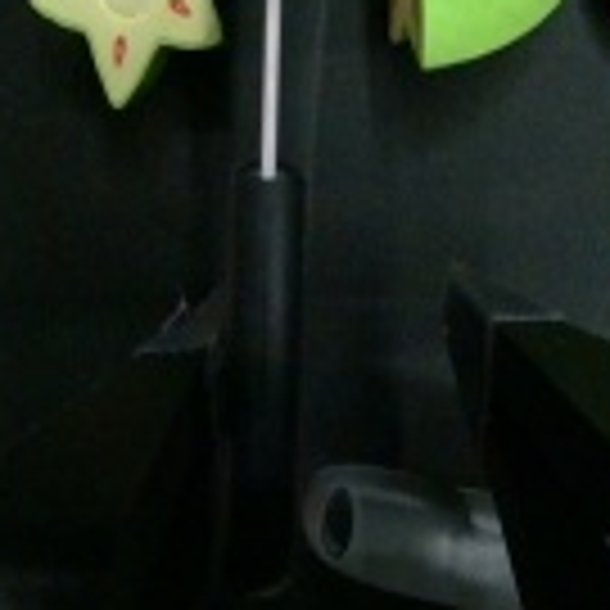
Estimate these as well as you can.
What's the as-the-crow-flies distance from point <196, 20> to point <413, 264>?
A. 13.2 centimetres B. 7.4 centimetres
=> B.
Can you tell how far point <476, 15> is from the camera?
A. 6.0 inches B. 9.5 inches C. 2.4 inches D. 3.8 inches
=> A.
